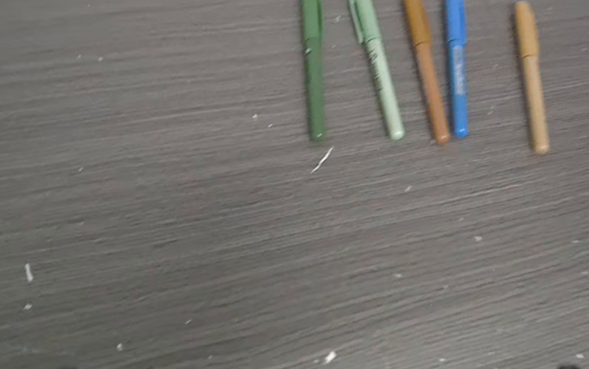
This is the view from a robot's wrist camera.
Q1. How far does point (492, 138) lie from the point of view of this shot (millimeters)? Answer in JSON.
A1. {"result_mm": 349}

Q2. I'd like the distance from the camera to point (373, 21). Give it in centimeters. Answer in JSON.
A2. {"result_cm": 37.0}

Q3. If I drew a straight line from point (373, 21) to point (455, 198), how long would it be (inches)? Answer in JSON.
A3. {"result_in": 5.7}

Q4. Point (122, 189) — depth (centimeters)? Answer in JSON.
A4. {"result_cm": 31.0}

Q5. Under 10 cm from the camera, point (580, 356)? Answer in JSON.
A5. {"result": false}

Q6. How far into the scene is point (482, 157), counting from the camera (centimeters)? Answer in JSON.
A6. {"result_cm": 34.1}

